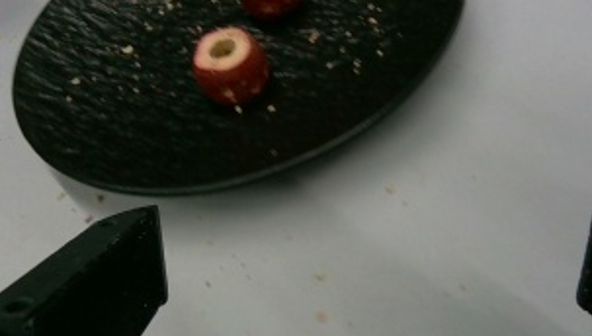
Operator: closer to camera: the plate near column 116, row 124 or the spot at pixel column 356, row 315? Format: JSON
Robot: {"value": "spot at pixel column 356, row 315"}
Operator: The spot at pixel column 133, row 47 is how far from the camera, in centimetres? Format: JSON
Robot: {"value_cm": 21.6}
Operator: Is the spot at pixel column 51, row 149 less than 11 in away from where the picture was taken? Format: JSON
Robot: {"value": true}
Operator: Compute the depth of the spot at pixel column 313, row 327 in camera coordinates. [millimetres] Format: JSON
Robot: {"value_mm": 131}
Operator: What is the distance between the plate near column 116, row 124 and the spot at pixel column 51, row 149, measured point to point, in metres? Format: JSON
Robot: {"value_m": 0.025}
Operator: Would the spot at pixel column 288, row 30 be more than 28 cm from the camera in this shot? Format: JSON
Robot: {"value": false}
